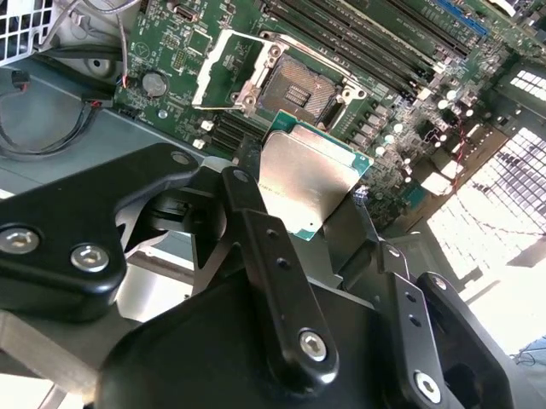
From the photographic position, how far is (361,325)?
84 mm

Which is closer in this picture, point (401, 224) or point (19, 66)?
point (19, 66)

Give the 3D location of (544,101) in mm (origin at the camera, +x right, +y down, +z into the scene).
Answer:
(196, -73, 241)

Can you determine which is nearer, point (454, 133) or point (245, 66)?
point (245, 66)

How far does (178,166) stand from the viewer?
10.0 centimetres

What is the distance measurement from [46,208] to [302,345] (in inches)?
2.25

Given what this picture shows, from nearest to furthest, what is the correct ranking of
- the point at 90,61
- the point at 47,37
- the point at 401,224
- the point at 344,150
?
the point at 344,150
the point at 47,37
the point at 90,61
the point at 401,224

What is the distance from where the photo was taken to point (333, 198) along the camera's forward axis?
0.506 feet

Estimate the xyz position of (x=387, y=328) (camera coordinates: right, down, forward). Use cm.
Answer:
(2.8, 3.1, 8.2)

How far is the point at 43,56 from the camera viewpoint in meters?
0.293

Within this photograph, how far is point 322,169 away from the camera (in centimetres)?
14.9

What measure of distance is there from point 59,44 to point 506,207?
0.458 meters

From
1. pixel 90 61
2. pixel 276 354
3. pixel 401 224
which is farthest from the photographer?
pixel 401 224

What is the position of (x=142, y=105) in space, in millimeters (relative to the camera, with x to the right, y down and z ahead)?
(-117, -88, 303)

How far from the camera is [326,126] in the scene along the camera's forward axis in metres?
0.309

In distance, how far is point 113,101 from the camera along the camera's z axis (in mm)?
302

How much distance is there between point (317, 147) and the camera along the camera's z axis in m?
0.147

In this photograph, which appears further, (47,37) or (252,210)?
(47,37)

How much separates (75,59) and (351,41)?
0.240 meters

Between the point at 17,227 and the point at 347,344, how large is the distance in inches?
2.80

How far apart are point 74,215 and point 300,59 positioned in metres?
0.247

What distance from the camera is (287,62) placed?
27.6 centimetres

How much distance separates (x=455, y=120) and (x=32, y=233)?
12.77 inches
